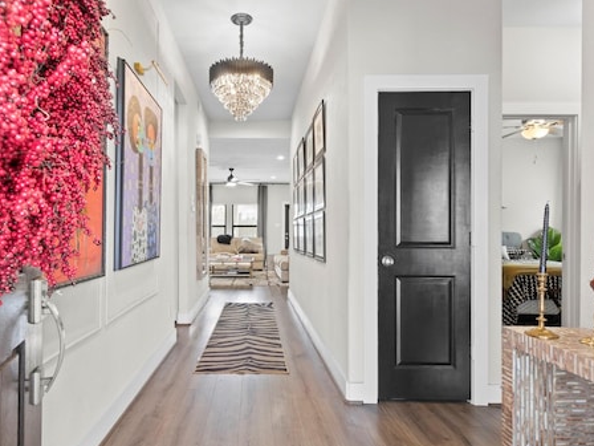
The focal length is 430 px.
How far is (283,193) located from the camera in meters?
14.0

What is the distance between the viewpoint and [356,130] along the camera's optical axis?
2.89 meters

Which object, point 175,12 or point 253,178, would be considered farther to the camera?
point 253,178

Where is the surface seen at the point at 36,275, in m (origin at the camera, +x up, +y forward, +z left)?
(-0.12, 0.95, 0.62)

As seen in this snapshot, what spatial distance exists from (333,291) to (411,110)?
1.46 metres

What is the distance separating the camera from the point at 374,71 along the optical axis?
2.90 m

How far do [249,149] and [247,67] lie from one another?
4.54 metres

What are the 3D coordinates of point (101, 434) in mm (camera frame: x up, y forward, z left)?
(-1089, 2090, 1006)

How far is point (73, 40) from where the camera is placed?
28.2 inches

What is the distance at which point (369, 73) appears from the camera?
2.90m

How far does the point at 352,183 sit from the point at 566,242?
88.3 inches

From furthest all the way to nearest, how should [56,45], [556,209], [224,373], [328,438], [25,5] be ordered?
[556,209]
[224,373]
[328,438]
[56,45]
[25,5]

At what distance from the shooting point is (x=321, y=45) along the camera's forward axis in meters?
3.90

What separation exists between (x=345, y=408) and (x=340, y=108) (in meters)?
2.05

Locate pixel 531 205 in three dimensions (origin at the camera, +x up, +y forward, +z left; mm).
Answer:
(307, 7916, -4012)

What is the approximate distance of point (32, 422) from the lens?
0.92 meters

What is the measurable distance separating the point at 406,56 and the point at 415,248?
1271 millimetres

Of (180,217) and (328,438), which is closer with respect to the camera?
(328,438)

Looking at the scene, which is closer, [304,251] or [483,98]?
[483,98]

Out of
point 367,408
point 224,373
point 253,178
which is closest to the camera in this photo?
point 367,408

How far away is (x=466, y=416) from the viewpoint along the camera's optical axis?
2707mm

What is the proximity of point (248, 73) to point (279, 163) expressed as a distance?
6622 millimetres

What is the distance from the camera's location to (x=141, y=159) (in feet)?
9.09
